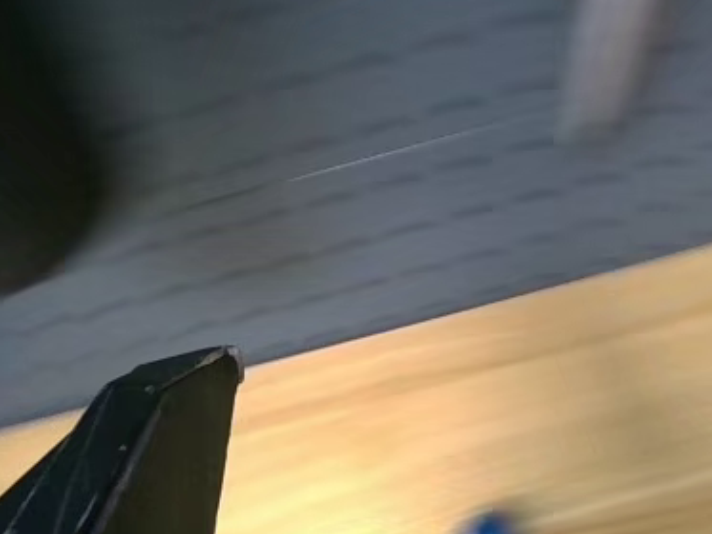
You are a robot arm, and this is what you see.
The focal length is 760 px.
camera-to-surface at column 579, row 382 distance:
31.1 cm
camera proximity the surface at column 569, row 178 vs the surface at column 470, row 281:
the surface at column 569, row 178
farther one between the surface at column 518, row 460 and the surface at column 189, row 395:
the surface at column 518, row 460
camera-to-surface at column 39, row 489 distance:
6.9 cm
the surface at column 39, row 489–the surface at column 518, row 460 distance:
25.3 cm
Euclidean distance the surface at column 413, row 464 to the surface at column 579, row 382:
7.8 cm
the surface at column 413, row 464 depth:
30.9 cm
